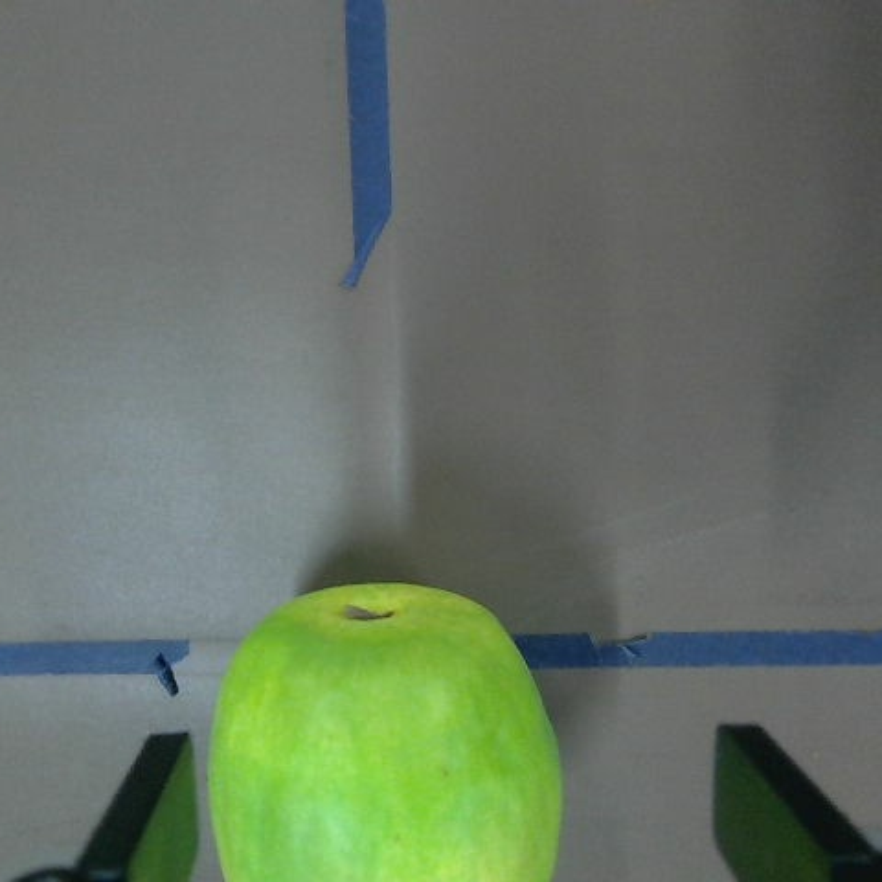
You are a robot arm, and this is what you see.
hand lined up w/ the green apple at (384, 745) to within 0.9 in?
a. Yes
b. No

a

